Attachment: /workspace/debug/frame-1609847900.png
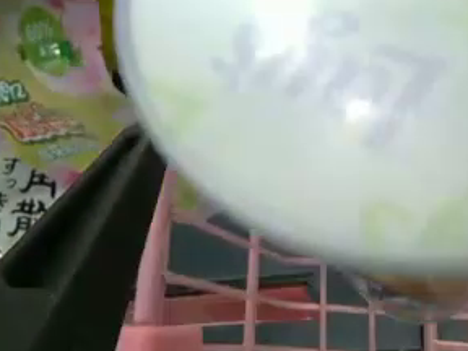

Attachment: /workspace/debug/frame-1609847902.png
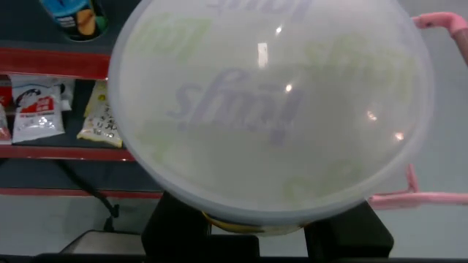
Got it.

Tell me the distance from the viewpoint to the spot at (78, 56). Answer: about 34.6 cm
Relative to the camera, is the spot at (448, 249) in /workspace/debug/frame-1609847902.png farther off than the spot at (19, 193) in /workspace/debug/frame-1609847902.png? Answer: yes
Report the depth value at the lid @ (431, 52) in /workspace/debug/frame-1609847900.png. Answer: about 5.5 cm
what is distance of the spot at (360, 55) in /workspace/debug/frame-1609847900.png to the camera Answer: about 5.7 cm
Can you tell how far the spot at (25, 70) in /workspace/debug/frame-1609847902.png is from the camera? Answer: about 35.8 cm
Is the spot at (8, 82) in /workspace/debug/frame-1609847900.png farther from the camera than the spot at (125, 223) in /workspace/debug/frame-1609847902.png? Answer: no
